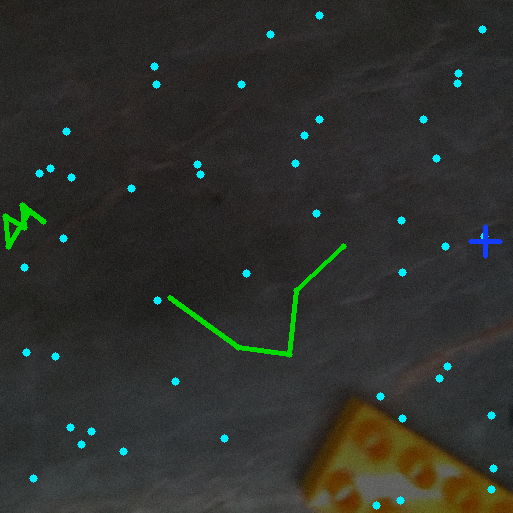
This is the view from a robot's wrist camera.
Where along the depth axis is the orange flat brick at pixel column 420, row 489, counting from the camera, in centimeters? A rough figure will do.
16 cm
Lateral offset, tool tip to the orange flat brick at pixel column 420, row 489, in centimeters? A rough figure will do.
5 cm right
